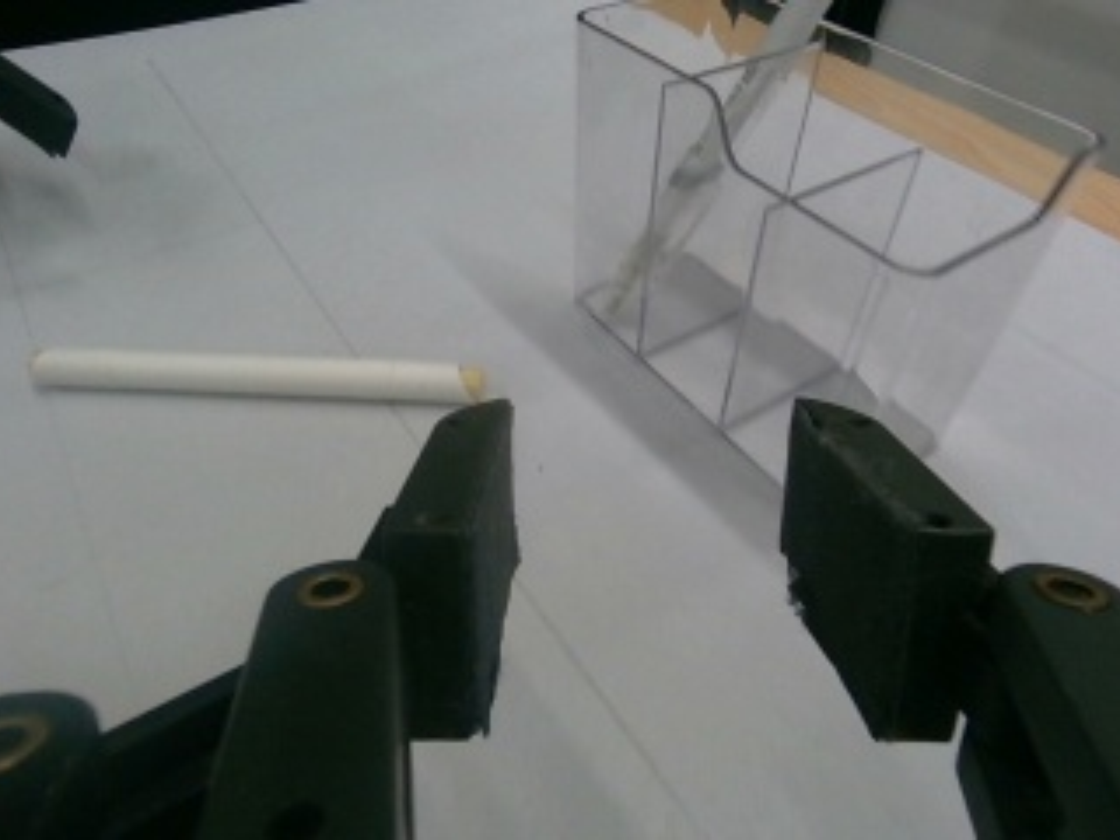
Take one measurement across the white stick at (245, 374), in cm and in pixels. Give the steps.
Real span ≈ 14.7 cm
Endpoints: (29, 366), (487, 385)
Span in the image = √((487 − 29)² + (385 − 366)²) = 458 px
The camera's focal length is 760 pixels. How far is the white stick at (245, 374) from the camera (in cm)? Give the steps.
Distance from the camera = focal length × real span / span in the image = 760 × 14.7 / 458 = 24.4 cm
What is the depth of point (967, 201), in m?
0.20
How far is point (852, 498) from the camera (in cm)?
8.2
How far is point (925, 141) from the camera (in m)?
0.20
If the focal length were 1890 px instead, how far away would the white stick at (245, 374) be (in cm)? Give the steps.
Distance from the camera = focal length × real span / span in the image = 1890 × 14.7 / 458 = 60.7 cm
